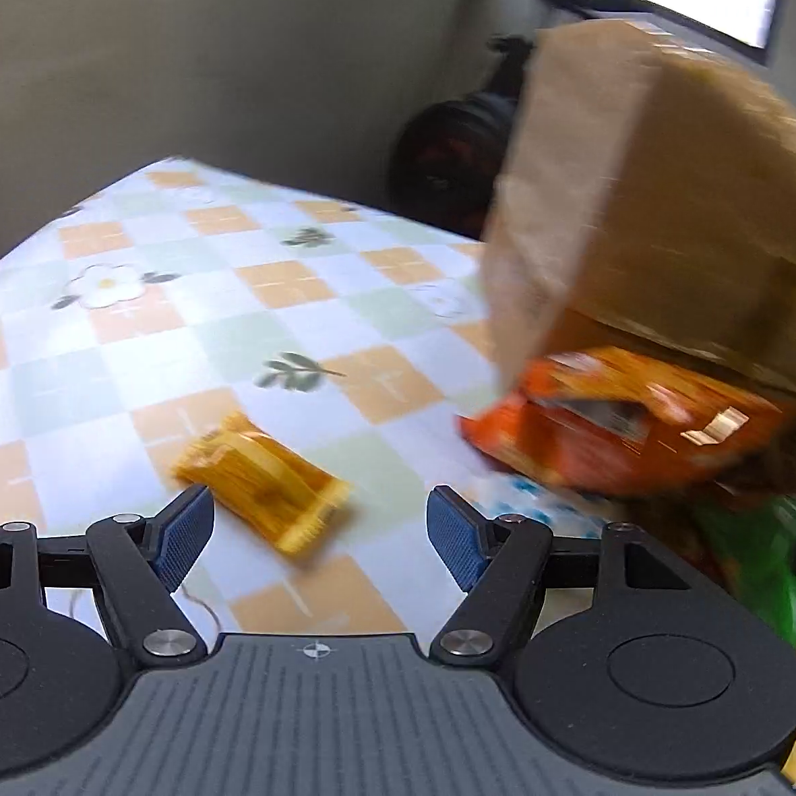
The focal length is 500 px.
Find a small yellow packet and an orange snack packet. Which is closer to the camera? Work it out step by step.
Small yellow packet: at (284, 496), depth: about 20.1 cm
Orange snack packet: at (606, 420), depth: about 17.0 cm
Comparison: 17.0 < 20.1
Answer: orange snack packet
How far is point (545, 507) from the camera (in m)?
0.224
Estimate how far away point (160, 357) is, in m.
0.268
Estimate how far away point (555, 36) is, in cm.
25.4
